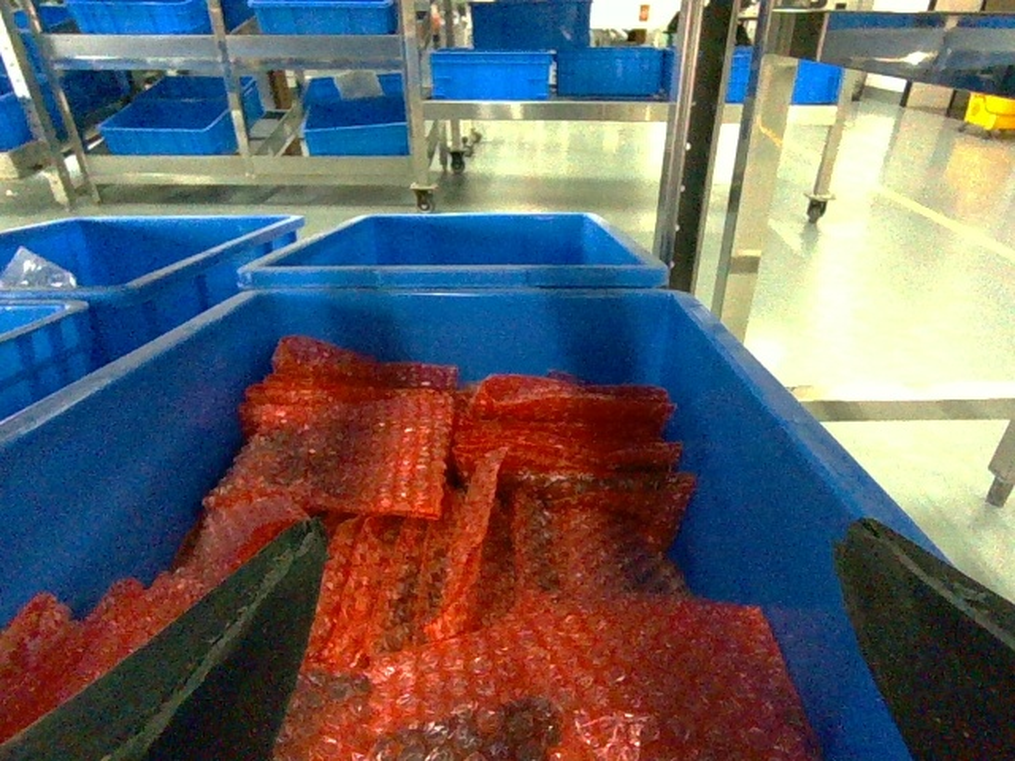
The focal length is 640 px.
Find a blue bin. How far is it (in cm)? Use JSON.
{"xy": [386, 249], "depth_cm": 94.6}
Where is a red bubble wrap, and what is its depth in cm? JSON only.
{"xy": [371, 458], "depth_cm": 38.5}
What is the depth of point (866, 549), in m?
0.09
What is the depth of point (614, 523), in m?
0.40
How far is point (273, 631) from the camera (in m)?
0.08
